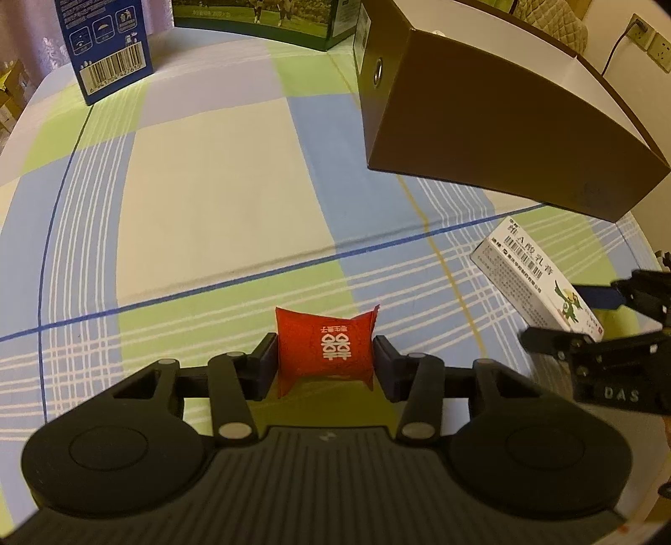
The red packet near x=325, y=350 and pixel x=223, y=419: which one is nearer to the camera?
Pixel x=223, y=419
What distance is pixel x=331, y=387 from the camera at? Answer in centimetres.
~16.1 cm
I'd like the distance from the camera to pixel x=230, y=360. Answer in centimetres.
~9.6 cm
How far is pixel x=156, y=272 from me, looking through this camera? Answer in centimetres.
~17.6 cm
